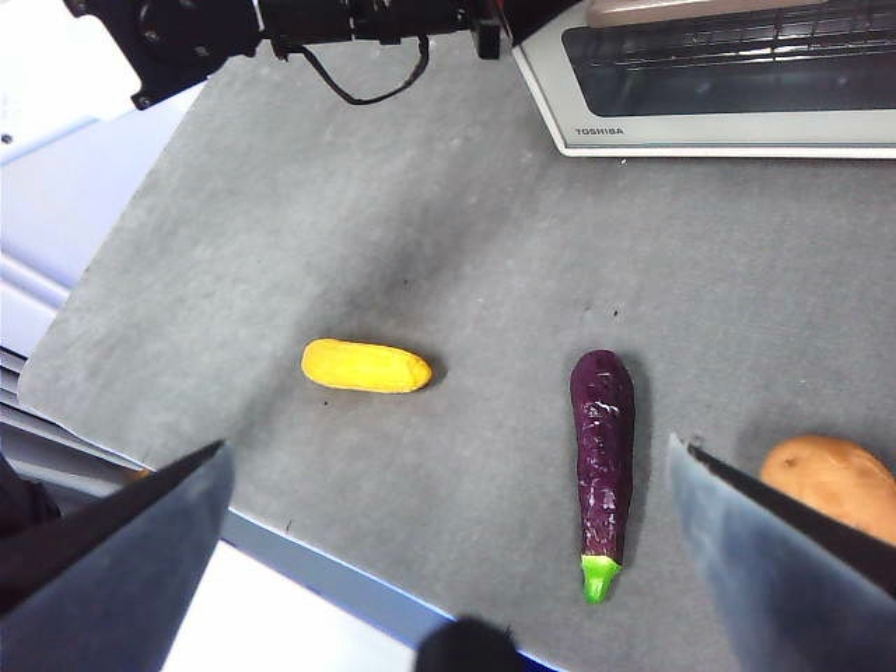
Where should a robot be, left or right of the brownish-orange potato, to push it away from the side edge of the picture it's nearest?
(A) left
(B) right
(B) right

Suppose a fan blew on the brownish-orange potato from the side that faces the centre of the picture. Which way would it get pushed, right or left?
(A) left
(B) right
(B) right

